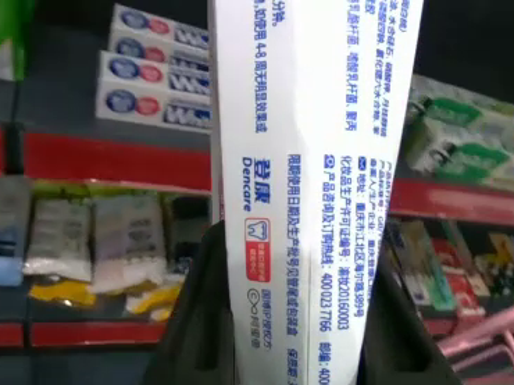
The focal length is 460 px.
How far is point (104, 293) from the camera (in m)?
0.769
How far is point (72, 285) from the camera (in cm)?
74.7
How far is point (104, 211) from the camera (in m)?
0.807
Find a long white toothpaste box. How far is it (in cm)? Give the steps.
Location: (152, 92)
Edges: (150, 123), (159, 64)
Size in pixels = sqrt((159 - 150)**2 + (123 - 64)**2) = 60 px
Real size ~ 5.2 cm
Distance from the camera = focal length * real size / size in pixels = 460 * 5.2 / 60 = 39.9 cm
